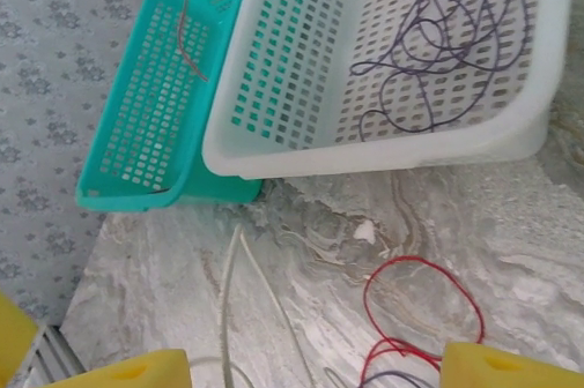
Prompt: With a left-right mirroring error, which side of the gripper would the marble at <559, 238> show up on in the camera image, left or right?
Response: left

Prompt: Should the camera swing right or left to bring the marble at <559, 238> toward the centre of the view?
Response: right

